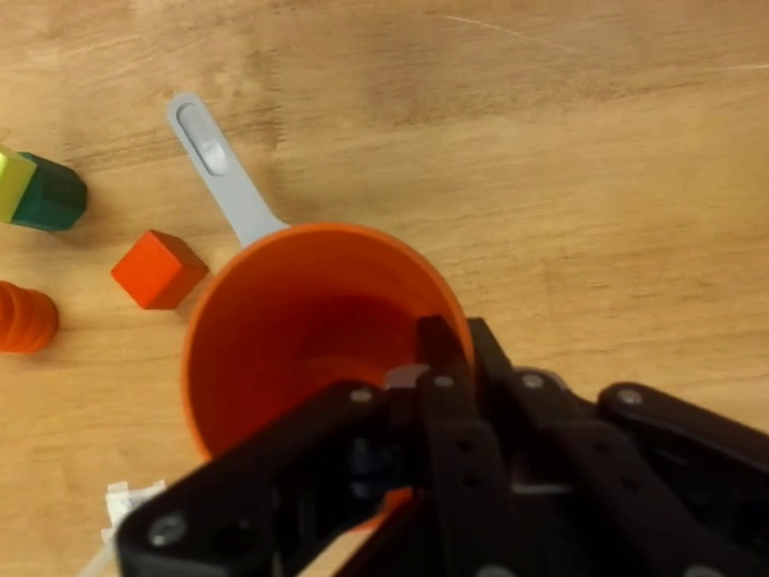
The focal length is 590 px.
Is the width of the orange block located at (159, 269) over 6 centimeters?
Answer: no
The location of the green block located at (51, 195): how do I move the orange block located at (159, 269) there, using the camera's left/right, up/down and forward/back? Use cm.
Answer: left: 6.4 centimeters, up: 4.1 centimeters, forward: 1.8 centimeters
